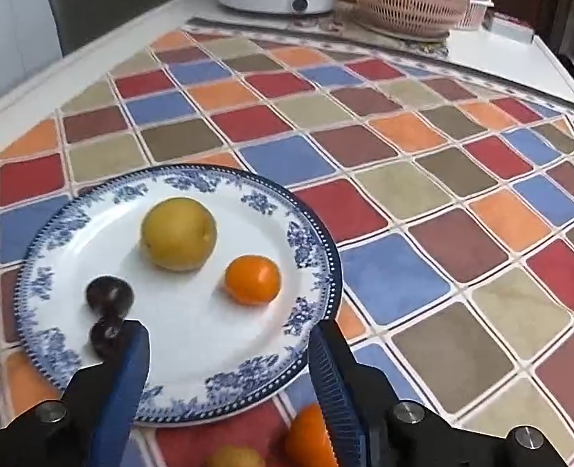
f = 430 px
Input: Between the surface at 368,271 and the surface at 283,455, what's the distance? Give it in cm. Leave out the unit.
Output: 14.4
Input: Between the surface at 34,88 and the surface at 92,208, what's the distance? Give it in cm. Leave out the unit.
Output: 31.7
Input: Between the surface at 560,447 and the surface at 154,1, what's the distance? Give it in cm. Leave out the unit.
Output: 109.3
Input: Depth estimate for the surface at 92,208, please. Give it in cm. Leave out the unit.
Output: 31.0
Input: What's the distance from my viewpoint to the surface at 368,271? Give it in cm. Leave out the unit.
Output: 30.2
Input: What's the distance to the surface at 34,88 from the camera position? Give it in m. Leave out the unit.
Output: 0.487
